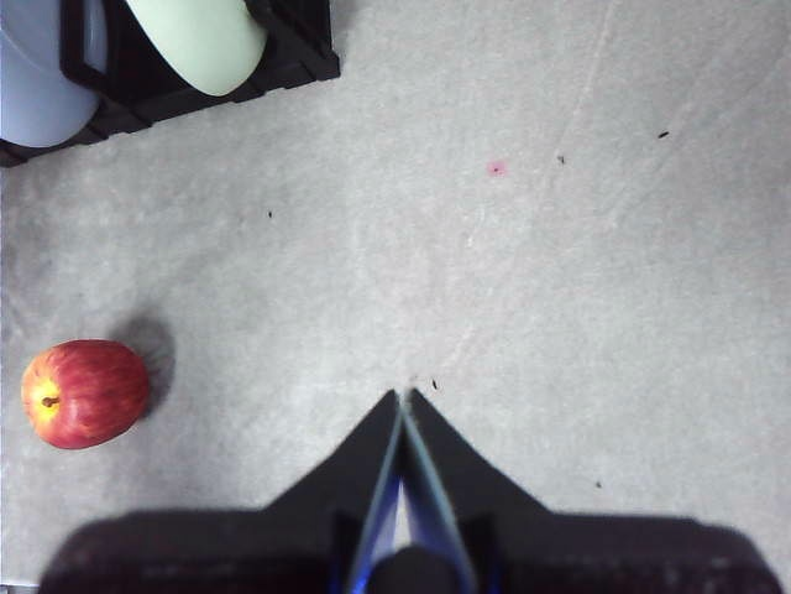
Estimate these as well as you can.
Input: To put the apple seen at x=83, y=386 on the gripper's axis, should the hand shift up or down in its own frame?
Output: down
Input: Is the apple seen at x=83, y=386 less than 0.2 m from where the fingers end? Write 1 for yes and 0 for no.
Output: 0
